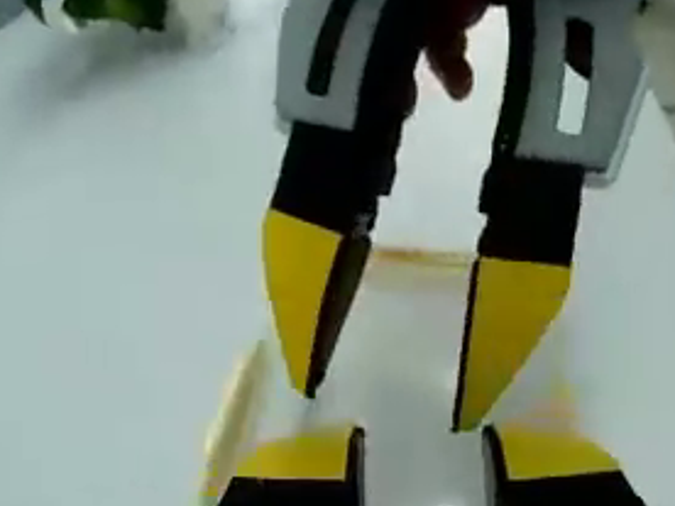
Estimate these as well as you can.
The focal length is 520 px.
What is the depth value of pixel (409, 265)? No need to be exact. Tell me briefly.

It's roughly 300 mm from the lens.

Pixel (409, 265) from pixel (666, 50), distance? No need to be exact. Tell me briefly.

Around 2524 mm.

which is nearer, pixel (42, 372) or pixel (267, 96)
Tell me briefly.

Going with pixel (42, 372).

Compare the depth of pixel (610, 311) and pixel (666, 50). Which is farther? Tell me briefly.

It would be pixel (666, 50).

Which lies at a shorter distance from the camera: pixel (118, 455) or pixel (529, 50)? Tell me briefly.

Pixel (529, 50), by the look of it.

